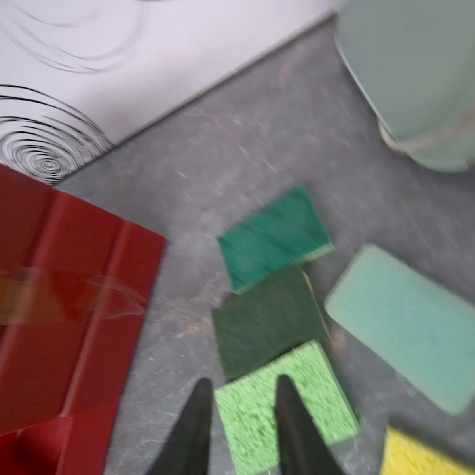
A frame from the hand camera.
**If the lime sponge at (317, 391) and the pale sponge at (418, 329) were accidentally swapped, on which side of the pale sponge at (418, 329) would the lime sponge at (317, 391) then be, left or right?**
right

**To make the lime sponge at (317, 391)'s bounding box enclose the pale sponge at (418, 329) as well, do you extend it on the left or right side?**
right

